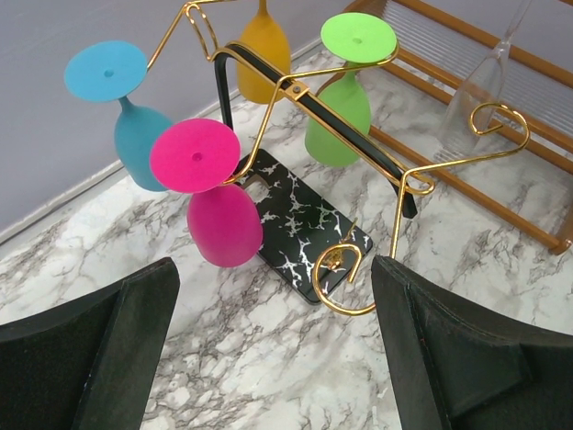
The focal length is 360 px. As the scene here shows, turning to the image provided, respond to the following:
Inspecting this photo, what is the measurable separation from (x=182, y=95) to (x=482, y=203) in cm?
55.6

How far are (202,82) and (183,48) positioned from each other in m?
0.08

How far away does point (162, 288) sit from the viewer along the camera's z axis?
0.13 metres

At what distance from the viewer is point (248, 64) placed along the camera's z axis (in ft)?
1.17

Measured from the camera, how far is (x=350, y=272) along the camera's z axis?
0.54 metres

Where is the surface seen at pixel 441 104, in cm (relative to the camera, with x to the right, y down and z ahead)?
(31.1, -22.2, 71.9)

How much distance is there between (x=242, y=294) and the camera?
0.53 metres

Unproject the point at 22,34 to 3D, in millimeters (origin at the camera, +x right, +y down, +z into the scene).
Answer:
(-310, -212, 426)

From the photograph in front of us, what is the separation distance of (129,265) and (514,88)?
68.5 centimetres

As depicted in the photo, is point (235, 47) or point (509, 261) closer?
point (235, 47)

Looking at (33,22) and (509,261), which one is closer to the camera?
(33,22)

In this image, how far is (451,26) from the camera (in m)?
0.59

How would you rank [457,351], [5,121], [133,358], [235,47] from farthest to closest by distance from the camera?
[5,121]
[235,47]
[133,358]
[457,351]

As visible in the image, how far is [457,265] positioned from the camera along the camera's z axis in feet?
1.83

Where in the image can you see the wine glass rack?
(297, 237)

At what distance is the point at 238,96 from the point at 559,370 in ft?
2.42

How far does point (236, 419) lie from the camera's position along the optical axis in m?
0.46

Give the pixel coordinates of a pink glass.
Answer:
(222,225)

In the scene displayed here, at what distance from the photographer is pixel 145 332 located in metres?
0.11
